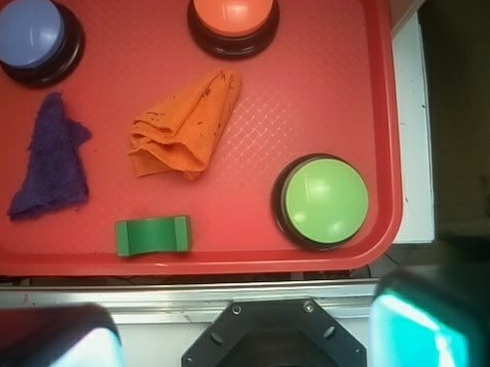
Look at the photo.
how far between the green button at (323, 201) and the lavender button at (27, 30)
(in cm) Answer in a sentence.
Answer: From the green button at (323, 201) to the lavender button at (27, 30) it is 31cm.
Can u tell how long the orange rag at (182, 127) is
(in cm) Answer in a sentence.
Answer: Measured along its longest side, the orange rag at (182, 127) is about 10cm.
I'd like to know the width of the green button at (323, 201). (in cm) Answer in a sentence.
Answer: The estimated width of the green button at (323, 201) is 7cm.
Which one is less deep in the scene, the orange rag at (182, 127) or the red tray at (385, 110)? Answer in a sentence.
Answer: The nearer to the camera, of the orange rag at (182, 127) and the red tray at (385, 110), is the orange rag.
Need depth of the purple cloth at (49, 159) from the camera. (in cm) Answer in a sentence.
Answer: From where the picture was taken, the purple cloth at (49, 159) is about 29cm away.
